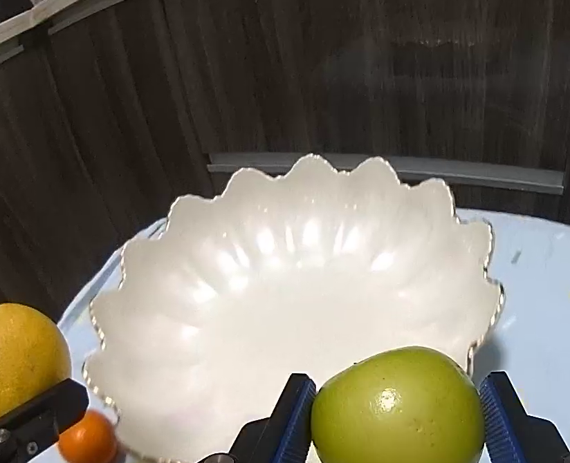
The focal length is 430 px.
Guess how far pixel [160, 326] is from the lens. [centimeters]
The depth of pixel [160, 326] is 32.5 cm.
Guess how far pixel [221, 36] is from the lens. [centimeters]
The depth of pixel [221, 36] is 59.2 cm.
Guess how far pixel [396, 89] is from the lens. [centimeters]
The depth of pixel [396, 89] is 53.0 cm.
Guess how far pixel [131, 161] is from the lens. [centimeters]
The depth of pixel [131, 161] is 85.0 cm.
